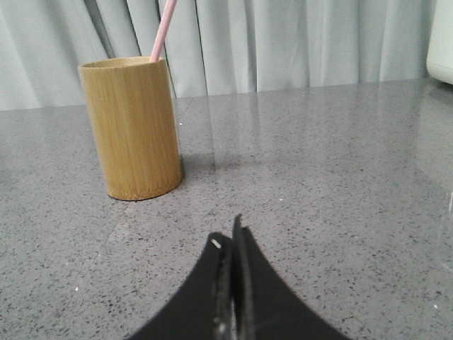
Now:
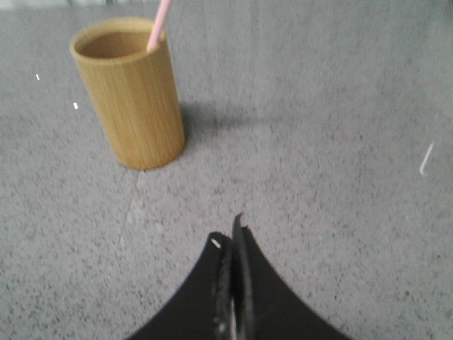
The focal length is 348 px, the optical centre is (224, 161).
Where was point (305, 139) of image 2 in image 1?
[304, 174]
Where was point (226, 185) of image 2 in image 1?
[220, 209]
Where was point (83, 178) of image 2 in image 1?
[70, 209]
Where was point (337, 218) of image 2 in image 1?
[343, 230]
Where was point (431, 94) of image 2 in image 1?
[428, 140]
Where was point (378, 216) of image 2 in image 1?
[390, 226]
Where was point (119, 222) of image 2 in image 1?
[100, 241]
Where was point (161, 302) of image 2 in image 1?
[135, 309]
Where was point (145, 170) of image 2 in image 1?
[136, 201]
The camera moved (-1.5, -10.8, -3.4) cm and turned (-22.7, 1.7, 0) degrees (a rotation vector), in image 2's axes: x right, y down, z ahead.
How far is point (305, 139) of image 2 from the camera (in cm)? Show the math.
Same point in image 1: (304, 174)
Lens distortion: small
Corrected for the turn = (304, 174) rotated by (22.7, -1.7, 0) degrees = (298, 31)
Parallax in y = 31 - 139 = -108 px
Pixels from centre = 31 - 161 = -130 px
Depth = (focal length · move down - pixels from centre · move ahead) / parallax = (348 · (-10.8) - (-130) · (-3.4)) / (-108) = (-3758.4 - 442) / (-108) = -4200.4 / (-108) = 38.9 cm
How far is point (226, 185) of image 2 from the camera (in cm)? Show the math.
Same point in image 1: (220, 209)
Lens distortion: small
Corrected for the turn = (220, 209) rotated by (22.7, -1.7, 0) degrees = (209, 69)
Parallax in y = 69 - 185 = -116 px
Pixels from centre = 69 - 161 = -92 px
Depth = (focal length · move down - pixels from centre · move ahead) / parallax = (348 · (-10.8) - (-92) · (-3.4)) / (-116) = (-3758.4 - 312.8) / (-116) = -4071.2 / (-116) = 35.1 cm
